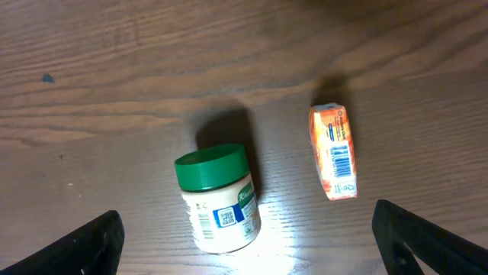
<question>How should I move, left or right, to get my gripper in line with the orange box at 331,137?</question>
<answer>right</answer>
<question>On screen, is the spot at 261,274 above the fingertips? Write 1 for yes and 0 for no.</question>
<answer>0</answer>
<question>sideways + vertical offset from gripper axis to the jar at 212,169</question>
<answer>24 millimetres to the left / 36 millimetres down</answer>
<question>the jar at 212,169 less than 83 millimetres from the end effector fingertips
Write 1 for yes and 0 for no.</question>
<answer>0</answer>
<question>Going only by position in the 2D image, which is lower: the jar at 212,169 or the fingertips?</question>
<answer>the fingertips</answer>
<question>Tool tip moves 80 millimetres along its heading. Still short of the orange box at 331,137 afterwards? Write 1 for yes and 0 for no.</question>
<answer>1</answer>
